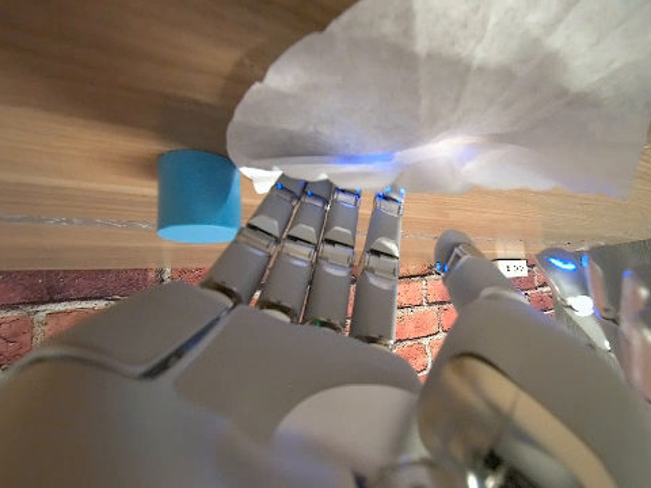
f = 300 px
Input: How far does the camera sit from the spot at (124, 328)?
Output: 6.6 cm
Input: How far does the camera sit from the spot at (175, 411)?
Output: 5.6 cm
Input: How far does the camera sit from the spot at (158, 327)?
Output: 6.8 cm
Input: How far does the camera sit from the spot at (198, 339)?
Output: 6.8 cm
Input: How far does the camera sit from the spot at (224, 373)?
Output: 6.2 cm
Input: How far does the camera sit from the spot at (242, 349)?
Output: 6.6 cm
